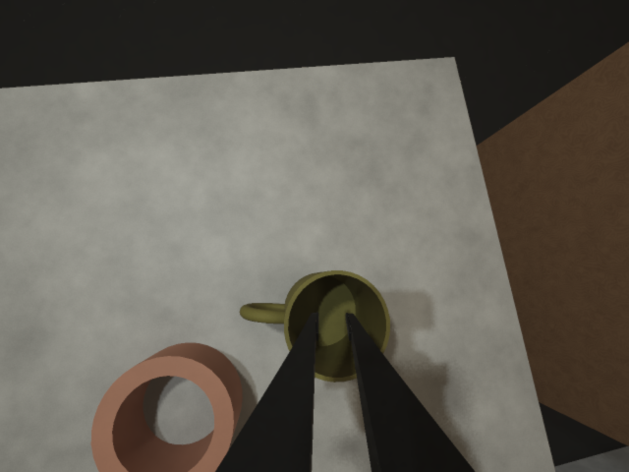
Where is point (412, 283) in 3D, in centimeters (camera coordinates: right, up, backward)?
(10.6, -5.2, -30.8)

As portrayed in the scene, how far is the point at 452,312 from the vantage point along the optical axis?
0.31 m

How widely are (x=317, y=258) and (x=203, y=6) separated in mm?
1397

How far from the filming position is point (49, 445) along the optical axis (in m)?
0.25

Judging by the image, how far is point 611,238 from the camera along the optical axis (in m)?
0.45

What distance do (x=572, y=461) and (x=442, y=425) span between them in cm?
132.8

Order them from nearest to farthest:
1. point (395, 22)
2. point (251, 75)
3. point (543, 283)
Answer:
point (251, 75)
point (543, 283)
point (395, 22)

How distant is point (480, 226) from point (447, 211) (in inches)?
1.64

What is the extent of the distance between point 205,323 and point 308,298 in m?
0.10

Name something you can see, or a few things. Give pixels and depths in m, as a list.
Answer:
- mug (331,318): 0.289 m

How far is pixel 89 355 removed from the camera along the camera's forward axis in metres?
0.27

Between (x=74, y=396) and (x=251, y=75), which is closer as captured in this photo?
(x=74, y=396)

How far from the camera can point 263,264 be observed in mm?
294

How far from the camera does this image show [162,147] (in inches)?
11.81

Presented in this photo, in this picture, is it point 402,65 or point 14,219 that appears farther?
point 402,65

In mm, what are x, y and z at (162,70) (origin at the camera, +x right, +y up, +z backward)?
(-602, 657, -1122)

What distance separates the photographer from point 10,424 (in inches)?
9.88

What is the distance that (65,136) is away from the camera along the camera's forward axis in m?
0.29
